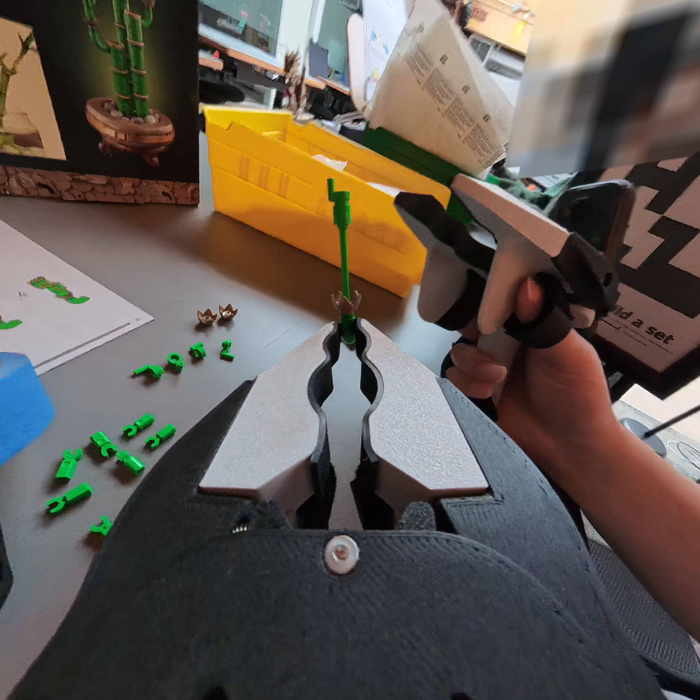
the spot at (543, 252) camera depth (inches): 5.4
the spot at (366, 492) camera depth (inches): 7.0
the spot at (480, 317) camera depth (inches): 5.8
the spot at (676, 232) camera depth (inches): 12.7
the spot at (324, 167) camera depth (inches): 11.7
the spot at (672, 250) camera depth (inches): 12.9
